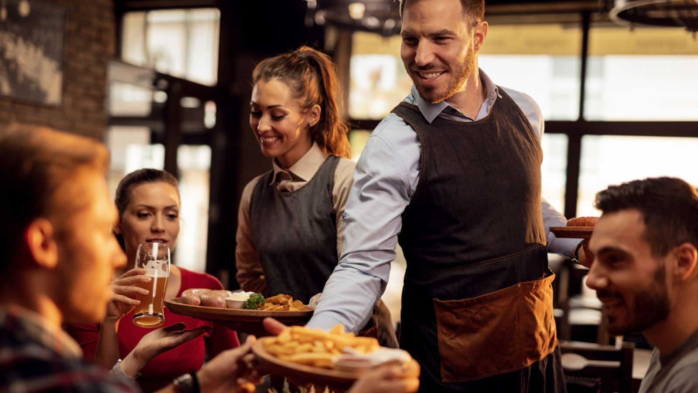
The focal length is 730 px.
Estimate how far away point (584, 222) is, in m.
1.988
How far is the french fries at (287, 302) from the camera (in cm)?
195.4
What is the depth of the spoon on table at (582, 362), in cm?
288.3
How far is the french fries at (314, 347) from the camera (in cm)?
129.6
